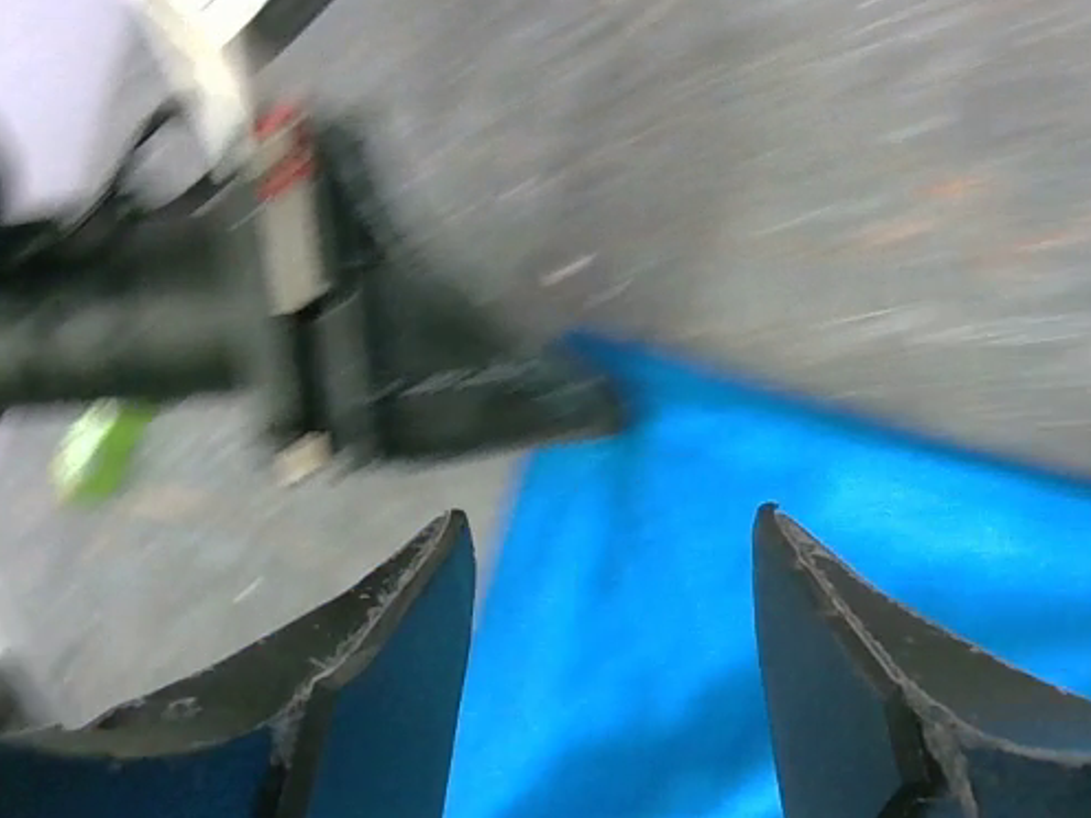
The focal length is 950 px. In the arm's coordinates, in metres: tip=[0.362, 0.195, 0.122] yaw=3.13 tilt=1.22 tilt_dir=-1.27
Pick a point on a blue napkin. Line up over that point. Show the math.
Blue napkin: at (1059, 599)
Spot straight below the gripper: (916, 570)
Offset right in the image ~ 0.033 m
Offset up in the image ~ -0.009 m
Image right, in the arm's axes = (cos(yaw), sin(yaw)) = (cos(3.13), sin(3.13)) = (-1.000, 0.012)
Image up, in the arm's axes = (-sin(yaw), cos(yaw)) = (-0.012, -1.000)
Move = offset right * image right + offset up * image up = 0.033 * (-1.000, 0.012) + (-0.009) * (-0.012, -1.000) = (-0.033, 0.009) m
Goal = tip + move = (0.362, 0.195) + (-0.033, 0.009) = (0.329, 0.204) m
Distance to move = sqrt((-0.033)**2 + 0.009**2) = 0.034 m
Lined up already (within 0.02 m)? 0.034 >= 0.02, so no
